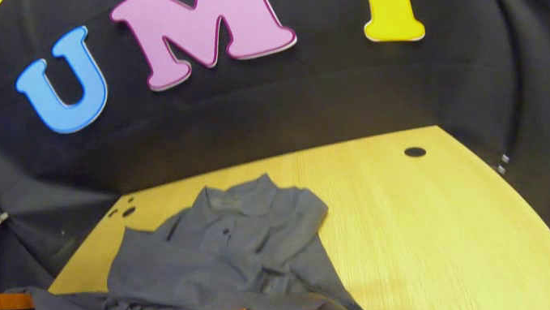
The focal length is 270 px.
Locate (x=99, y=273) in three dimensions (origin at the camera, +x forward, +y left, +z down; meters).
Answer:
(0.465, 0.431, 0.306)

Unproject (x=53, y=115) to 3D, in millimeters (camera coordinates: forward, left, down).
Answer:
(556, 635, -174)

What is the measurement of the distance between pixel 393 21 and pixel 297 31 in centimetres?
23.0

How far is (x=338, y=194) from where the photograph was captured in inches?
20.42

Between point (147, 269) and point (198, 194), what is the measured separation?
0.331m

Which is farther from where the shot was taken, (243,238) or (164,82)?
(164,82)

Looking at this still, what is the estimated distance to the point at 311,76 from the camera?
59.1 centimetres

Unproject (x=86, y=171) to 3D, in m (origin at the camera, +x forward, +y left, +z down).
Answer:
(0.706, 0.626, 0.032)

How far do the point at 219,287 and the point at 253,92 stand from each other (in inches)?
19.00

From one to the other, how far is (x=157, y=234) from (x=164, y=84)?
41.0cm

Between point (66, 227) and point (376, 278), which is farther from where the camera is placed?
point (66, 227)

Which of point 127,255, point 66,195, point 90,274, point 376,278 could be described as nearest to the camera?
point 376,278

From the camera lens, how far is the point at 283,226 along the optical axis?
0.416 m

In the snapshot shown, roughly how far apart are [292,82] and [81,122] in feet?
1.935

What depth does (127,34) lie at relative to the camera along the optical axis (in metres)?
0.479

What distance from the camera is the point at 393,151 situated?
61.6cm

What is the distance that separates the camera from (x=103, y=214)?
812 mm

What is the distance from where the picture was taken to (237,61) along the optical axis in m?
0.553

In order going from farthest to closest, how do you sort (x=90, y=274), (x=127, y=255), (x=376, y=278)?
(x=90, y=274), (x=127, y=255), (x=376, y=278)

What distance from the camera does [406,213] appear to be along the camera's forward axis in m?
0.408

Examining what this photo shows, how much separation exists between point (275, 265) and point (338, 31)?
21.58 inches

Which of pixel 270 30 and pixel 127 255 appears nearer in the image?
pixel 127 255

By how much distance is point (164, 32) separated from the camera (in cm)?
48.7
